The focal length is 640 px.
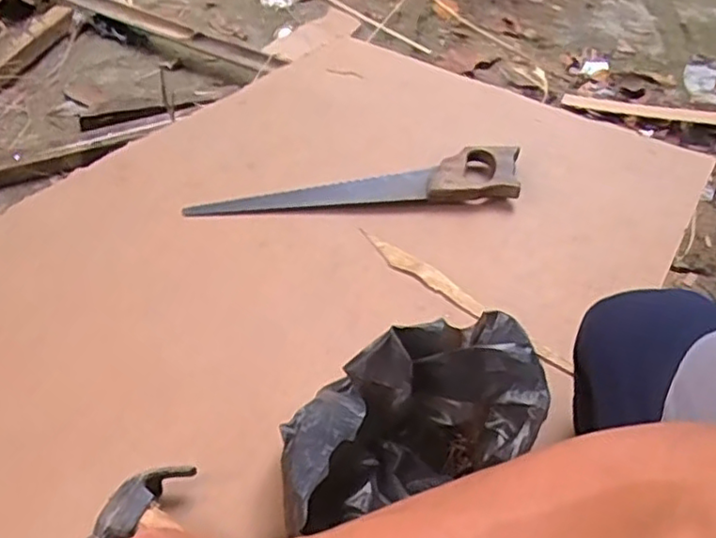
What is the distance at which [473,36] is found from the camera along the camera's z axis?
1.83 m

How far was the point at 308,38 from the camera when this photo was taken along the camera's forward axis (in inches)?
65.55

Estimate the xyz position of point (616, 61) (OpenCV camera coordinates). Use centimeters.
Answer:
(76.5, -61.3, 190.0)

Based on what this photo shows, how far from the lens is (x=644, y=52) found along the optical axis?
1.99 metres

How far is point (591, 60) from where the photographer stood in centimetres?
184.8

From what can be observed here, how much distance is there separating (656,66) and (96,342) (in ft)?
6.13

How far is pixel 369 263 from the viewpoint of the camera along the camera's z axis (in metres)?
0.69

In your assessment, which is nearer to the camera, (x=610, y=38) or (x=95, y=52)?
(x=95, y=52)

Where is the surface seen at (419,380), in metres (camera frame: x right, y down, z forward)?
(0.041, 0.074, 0.426)

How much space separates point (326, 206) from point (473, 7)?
5.039ft

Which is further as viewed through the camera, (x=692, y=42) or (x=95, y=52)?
(x=692, y=42)

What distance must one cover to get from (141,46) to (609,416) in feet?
5.26

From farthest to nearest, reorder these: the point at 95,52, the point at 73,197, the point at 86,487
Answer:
the point at 95,52 > the point at 73,197 > the point at 86,487

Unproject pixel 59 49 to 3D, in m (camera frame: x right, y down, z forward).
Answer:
(-0.754, -0.554, 1.623)

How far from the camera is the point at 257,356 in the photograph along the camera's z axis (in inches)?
23.68

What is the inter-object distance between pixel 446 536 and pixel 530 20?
6.432 ft

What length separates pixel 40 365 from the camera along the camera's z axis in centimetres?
56.4

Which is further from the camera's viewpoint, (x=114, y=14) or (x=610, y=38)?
(x=610, y=38)

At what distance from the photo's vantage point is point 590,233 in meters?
0.78

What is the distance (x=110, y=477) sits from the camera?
493mm

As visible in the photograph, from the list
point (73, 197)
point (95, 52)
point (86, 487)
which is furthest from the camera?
point (95, 52)

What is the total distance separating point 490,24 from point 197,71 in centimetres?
89.2

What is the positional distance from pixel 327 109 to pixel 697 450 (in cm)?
75.3
